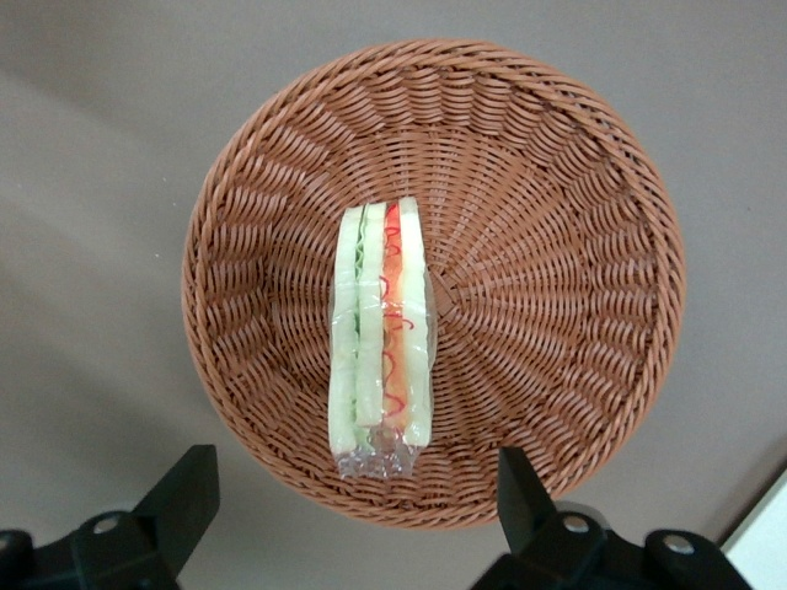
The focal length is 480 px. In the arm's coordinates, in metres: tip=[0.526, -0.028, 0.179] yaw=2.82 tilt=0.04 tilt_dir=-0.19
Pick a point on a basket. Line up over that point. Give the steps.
Basket: at (553, 246)
Where the gripper would land: (375, 390)
Error right in the image ~ 0.108 m
Error up in the image ~ 0.060 m
Image right, in the arm's axes = (cos(yaw), sin(yaw)) = (cos(2.82), sin(2.82)) = (-0.949, 0.316)
Image up, in the arm's axes = (-sin(yaw), cos(yaw)) = (-0.316, -0.949)
Move = error right * image right + error up * image up = 0.108 * (-0.949, 0.316) + 0.060 * (-0.316, -0.949) = (-0.121, -0.023) m
Goal = tip + move = (0.526, -0.028) + (-0.121, -0.023) = (0.405, -0.051) m
Length of the move = sqrt((-0.121)**2 + (-0.023)**2) = 0.123 m
Lined up to begin with (within 0.02 m)? 0.123 >= 0.02, so no
